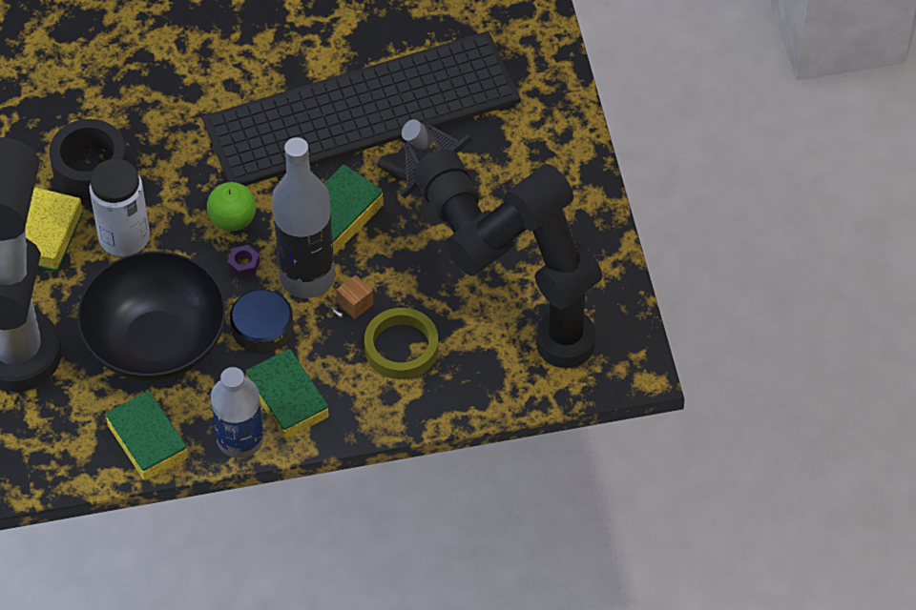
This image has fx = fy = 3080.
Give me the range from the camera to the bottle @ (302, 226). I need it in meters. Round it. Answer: 4.1
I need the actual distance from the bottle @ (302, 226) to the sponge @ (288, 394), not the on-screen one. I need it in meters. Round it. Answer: 0.2
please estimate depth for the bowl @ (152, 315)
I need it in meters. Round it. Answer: 4.2
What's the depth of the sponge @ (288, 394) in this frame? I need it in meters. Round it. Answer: 4.1
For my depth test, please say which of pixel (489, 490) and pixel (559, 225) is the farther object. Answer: pixel (489, 490)
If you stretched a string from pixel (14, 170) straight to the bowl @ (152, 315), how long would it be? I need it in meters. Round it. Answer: 0.5
